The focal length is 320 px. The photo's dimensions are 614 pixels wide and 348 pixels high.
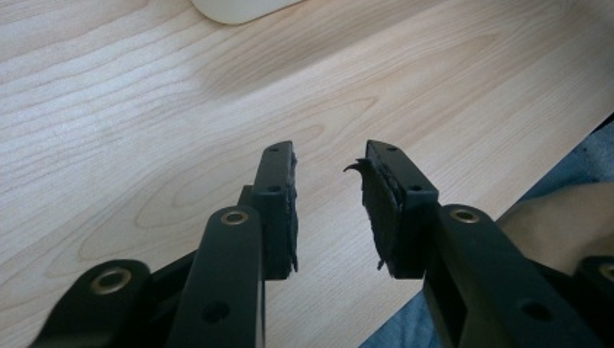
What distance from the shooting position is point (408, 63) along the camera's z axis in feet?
0.79

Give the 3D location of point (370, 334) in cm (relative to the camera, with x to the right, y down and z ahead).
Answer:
(3.9, 9.7, 19.1)

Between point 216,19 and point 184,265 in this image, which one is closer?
point 184,265

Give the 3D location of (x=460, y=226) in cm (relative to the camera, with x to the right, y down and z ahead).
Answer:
(3.4, 1.2, 7.0)

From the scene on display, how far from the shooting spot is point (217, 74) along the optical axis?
19.7 cm

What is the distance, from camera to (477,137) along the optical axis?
0.25 meters

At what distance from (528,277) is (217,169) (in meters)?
0.16

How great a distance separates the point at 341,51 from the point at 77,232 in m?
0.20

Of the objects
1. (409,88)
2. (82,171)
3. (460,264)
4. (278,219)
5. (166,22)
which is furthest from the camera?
(409,88)

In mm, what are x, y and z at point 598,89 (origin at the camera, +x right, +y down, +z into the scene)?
(281, -82, 302)

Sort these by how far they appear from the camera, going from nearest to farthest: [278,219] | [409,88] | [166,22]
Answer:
[278,219], [166,22], [409,88]

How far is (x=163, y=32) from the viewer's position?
0.19 m

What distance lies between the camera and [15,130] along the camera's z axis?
0.16m

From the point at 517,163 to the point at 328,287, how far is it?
18.6cm

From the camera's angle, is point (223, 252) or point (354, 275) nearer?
point (223, 252)

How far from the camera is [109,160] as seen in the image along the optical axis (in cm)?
17.0

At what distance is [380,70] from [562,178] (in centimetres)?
26.0

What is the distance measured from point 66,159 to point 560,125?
371 mm

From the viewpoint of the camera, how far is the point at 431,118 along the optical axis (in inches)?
9.36

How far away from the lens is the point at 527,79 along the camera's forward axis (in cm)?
27.7

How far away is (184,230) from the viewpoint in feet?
0.57

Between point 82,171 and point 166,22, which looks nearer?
point 82,171

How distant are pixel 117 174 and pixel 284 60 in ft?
0.41
